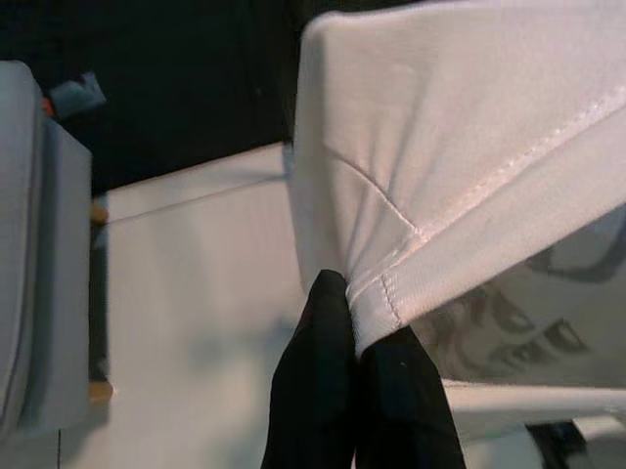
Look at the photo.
Operator: Determine whether pixel [395, 126] is located at a distance greater than 0.049 metres from the camera. Return JSON.
Robot: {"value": true}
Operator: Determine whether pixel [460, 227] is located at a distance greater than 0.11 metres from the camera. Return JSON.
Robot: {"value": false}
Operator: Determine whether pixel [431, 371] is located at a distance greater than 0.03 metres from the camera. Return JSON.
Robot: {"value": true}
Operator: Determine whether pixel [27, 207] is located at a distance greater than 1 metre from the camera. Return JSON.
Robot: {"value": false}
Operator: Determine whether pixel [156, 275] is located at a distance greater than 1.8 metres from the camera. Return JSON.
Robot: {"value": false}
Operator: Determine whether pixel [57, 383] is located at a distance greater than 0.7 metres from the camera. Return JSON.
Robot: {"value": false}
